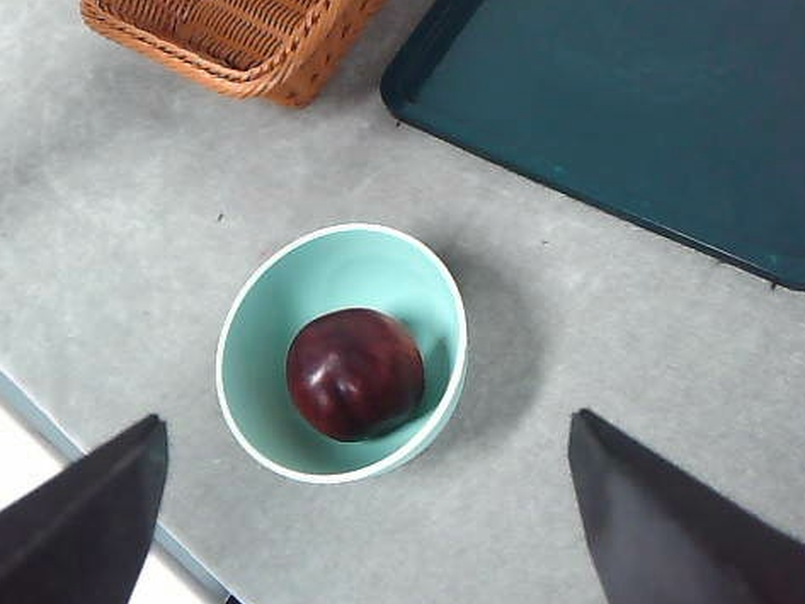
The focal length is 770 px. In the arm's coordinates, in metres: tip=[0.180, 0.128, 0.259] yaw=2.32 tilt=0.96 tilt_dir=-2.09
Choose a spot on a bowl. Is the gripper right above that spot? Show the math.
Bowl: pixel (256, 324)
Spot straight below the gripper: (584, 599)
Offset right in the picture ≈ -0.139 m
Offset up in the picture ≈ 0.125 m
Picture right, in the arm's axes = (cos(yaw), sin(yaw)) = (cos(2.32), sin(2.32)) = (-0.681, 0.732)
Picture up, in the arm's axes = (-sin(yaw), cos(yaw)) = (-0.732, -0.681)
Move = offset right × picture right + offset up × picture up = -0.139 × (-0.681, 0.732) + 0.125 × (-0.732, -0.681) = (0.003, -0.187) m
Goal = tip + move = (0.180, 0.128) + (0.003, -0.187) = (0.183, -0.059) m
Length of the move = √(0.003² + (-0.187)²) = 0.187 m
Lined up (within 0.02 m)? 0.187 ≥ 0.02, so no
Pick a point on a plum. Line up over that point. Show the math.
Plum: pixel (354, 373)
Spot straight below the gripper: (584, 599)
Offset right in the picture ≈ -0.079 m
Offset up in the picture ≈ 0.086 m
Picture right, in the arm's axes = (cos(yaw), sin(yaw)) = (cos(2.32), sin(2.32)) = (-0.681, 0.732)
Picture up, in the arm's axes = (-sin(yaw), cos(yaw)) = (-0.732, -0.681)
Move = offset right × picture right + offset up × picture up = -0.079 × (-0.681, 0.732) + 0.086 × (-0.732, -0.681) = (-0.009, -0.116) m
Goal = tip + move = (0.180, 0.128) + (-0.009, -0.116) = (0.171, 0.012) m
Length of the move = √((-0.009)² + (-0.116)²) = 0.116 m
Lined up before the move (within 0.02 m)? 0.116 ≥ 0.02, so no
